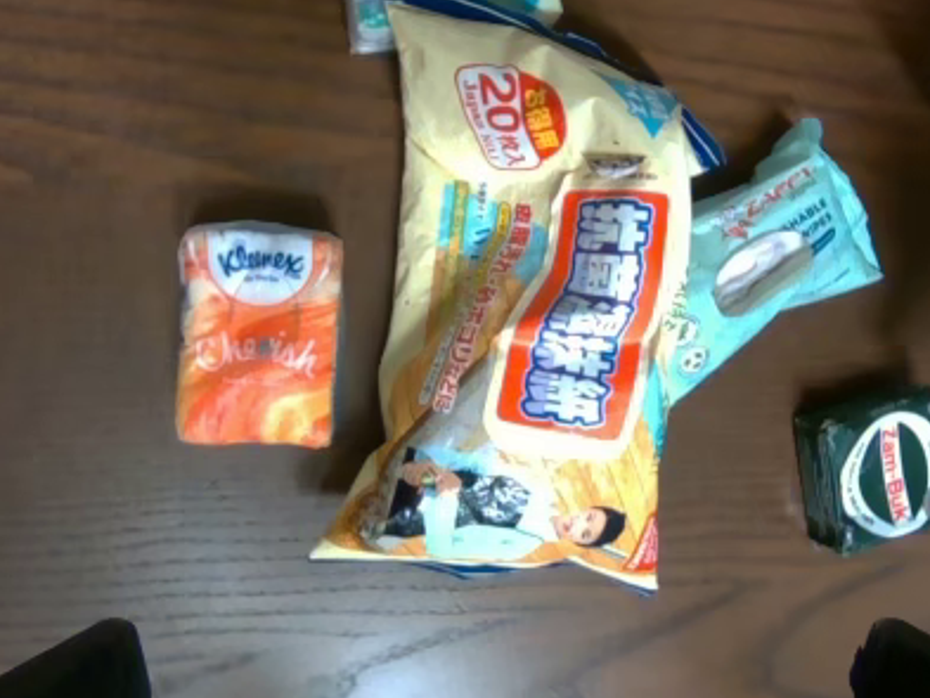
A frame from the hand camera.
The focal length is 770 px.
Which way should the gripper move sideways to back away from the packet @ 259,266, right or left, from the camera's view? right
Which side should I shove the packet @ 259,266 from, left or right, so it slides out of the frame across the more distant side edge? left
